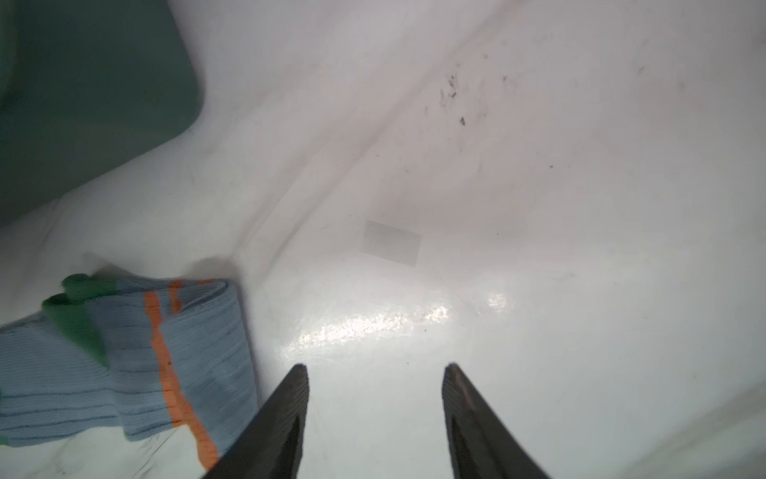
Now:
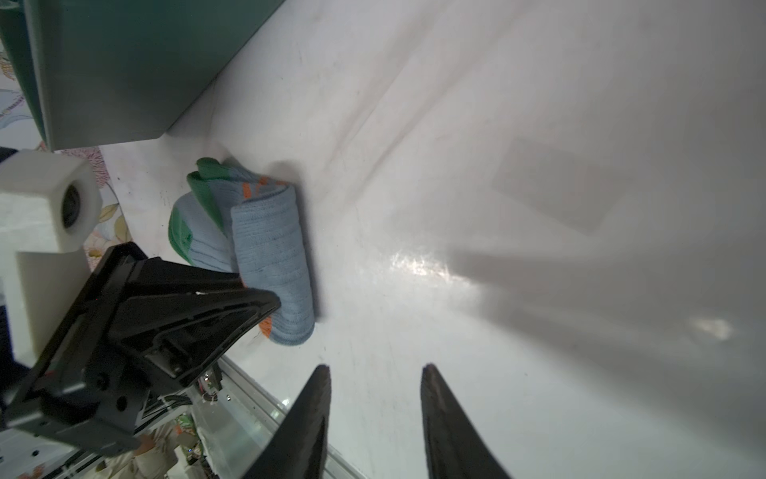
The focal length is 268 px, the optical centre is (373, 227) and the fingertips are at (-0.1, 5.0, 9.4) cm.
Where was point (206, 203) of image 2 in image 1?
[75, 331]
